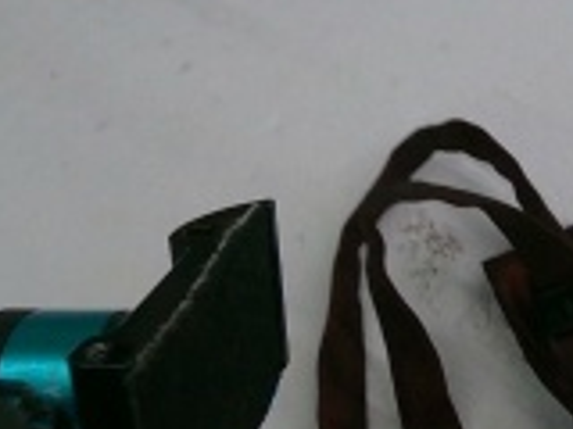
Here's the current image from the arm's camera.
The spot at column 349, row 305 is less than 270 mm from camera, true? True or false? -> True.
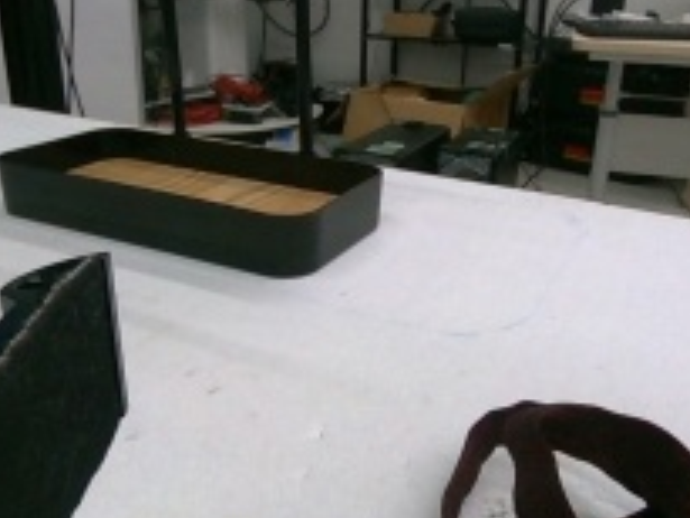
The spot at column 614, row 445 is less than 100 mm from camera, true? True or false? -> False.
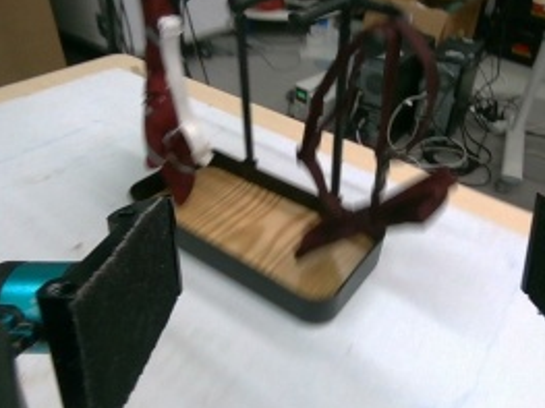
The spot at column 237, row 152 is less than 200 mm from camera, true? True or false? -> False.
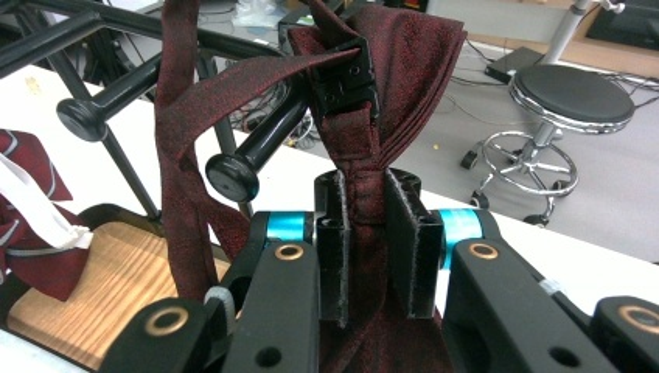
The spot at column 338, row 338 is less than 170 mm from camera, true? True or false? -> True.
